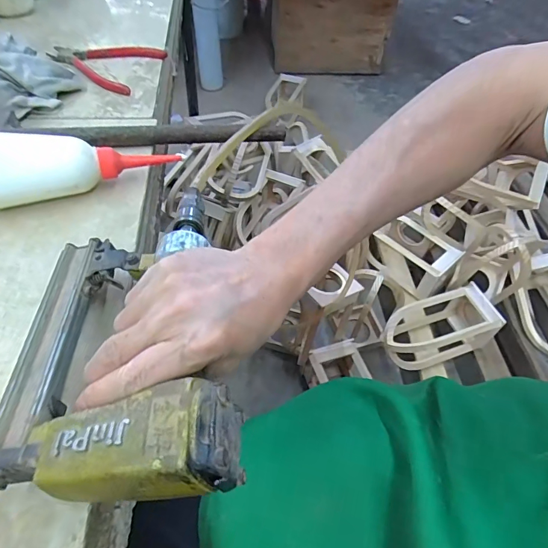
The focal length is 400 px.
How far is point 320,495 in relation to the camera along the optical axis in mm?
315

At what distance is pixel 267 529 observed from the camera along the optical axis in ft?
0.98

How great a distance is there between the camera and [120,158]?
39.2cm

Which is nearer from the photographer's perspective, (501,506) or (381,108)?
(501,506)

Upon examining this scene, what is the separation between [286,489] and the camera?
12.43 inches

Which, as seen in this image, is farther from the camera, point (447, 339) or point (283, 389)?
point (283, 389)

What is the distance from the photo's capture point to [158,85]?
54.5cm

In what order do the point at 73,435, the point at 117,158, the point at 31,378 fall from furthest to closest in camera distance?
1. the point at 117,158
2. the point at 31,378
3. the point at 73,435

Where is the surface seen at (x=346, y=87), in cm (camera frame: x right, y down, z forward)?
(36.5, -93.3, 202.4)

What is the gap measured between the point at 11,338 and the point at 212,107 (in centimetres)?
176.7

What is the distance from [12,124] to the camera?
0.43 m

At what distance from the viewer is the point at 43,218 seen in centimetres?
37.2

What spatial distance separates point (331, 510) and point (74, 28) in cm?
75.0

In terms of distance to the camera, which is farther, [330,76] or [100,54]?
[330,76]

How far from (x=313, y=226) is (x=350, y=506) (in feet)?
0.74

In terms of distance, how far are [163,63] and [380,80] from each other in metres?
1.80

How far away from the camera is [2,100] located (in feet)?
1.48

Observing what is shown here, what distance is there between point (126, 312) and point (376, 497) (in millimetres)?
245

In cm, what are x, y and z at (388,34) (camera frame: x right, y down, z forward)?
(57.4, -119.0, 202.3)

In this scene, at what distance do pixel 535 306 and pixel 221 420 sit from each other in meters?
1.23

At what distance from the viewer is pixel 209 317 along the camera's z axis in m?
0.21

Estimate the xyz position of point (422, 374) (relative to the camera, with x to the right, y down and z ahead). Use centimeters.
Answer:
(36.2, 24.6, 95.4)

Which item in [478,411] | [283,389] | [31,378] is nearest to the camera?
[31,378]
